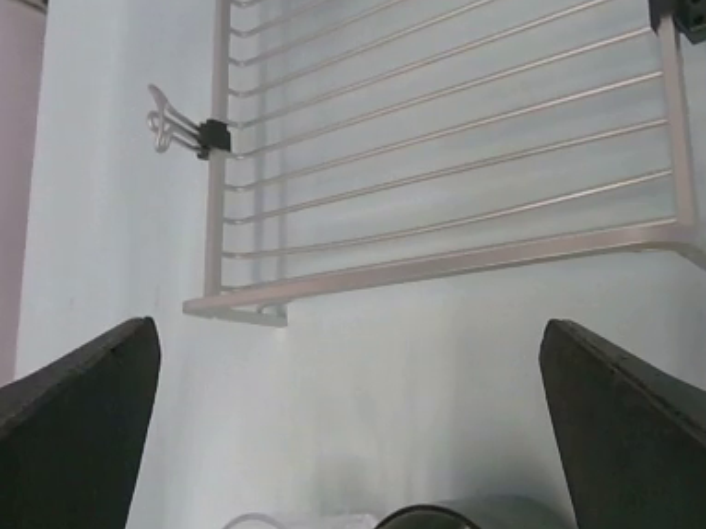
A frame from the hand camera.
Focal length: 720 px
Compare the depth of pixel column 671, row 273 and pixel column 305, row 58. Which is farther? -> Pixel column 305, row 58
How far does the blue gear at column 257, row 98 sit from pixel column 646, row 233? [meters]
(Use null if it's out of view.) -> null
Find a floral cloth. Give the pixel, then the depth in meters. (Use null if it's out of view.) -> null
